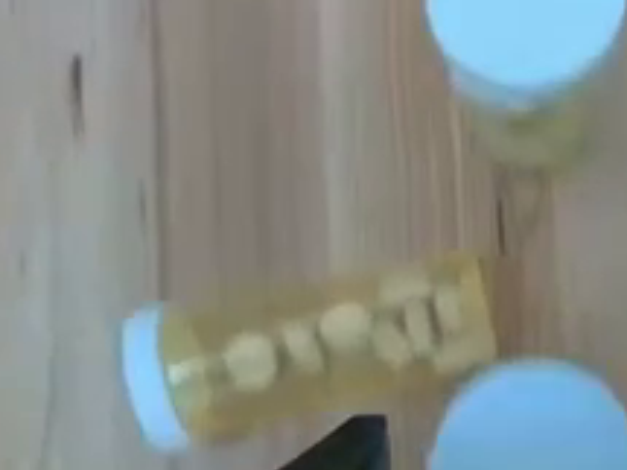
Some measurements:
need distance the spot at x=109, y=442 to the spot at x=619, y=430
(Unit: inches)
4.2
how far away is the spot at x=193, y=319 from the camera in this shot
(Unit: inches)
7.3
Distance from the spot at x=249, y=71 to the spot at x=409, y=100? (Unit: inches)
1.3
